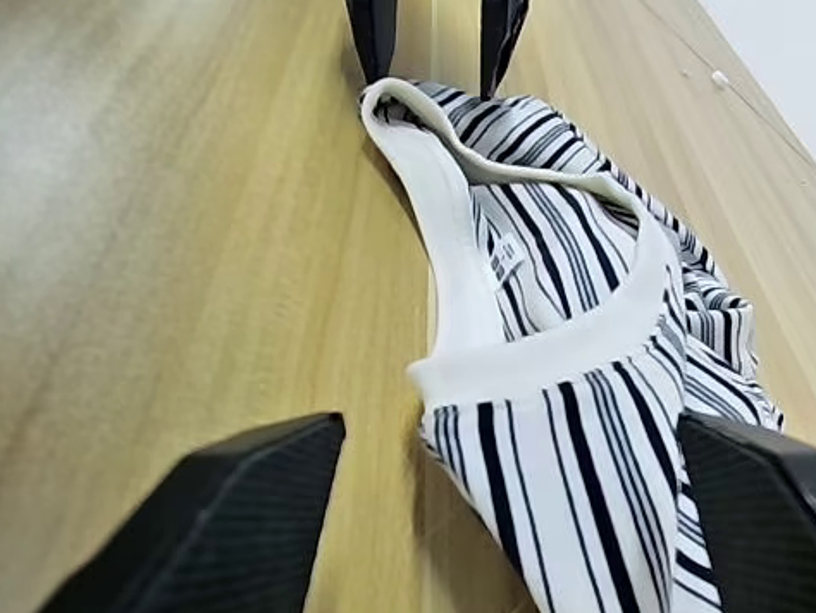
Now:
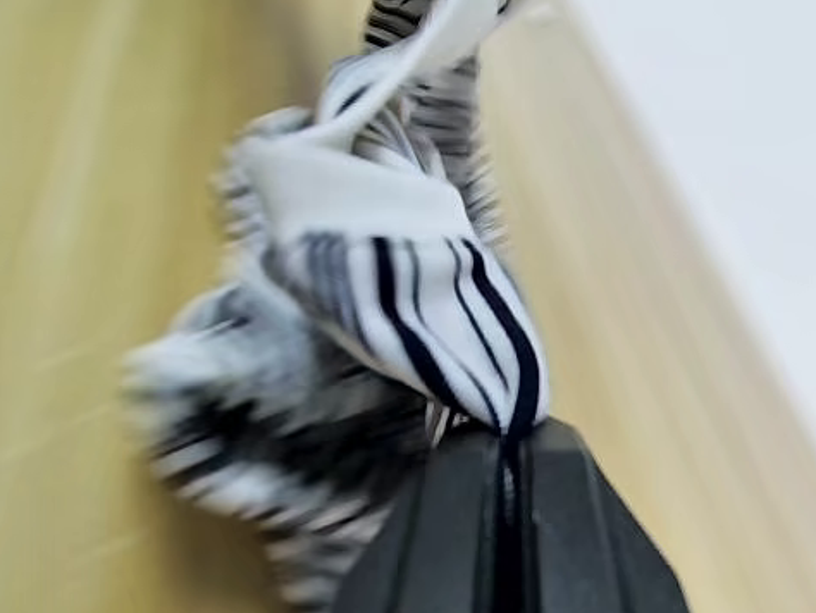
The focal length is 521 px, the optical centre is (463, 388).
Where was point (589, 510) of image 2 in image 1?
on the gripper
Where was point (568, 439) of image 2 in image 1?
on the gripper
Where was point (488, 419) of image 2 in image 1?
moved
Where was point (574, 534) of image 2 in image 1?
on the gripper
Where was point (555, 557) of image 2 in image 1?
on the gripper
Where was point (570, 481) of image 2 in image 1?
on the gripper
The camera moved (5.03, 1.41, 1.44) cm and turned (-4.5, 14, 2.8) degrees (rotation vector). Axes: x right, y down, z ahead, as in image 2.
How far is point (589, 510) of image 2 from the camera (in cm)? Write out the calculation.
Same point in image 1: it moves with the camera, so can't triangulate
Depth: about 6.8 cm
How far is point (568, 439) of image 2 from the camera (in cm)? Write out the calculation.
Same point in image 1: it moves with the camera, so can't triangulate
Depth: about 8.0 cm
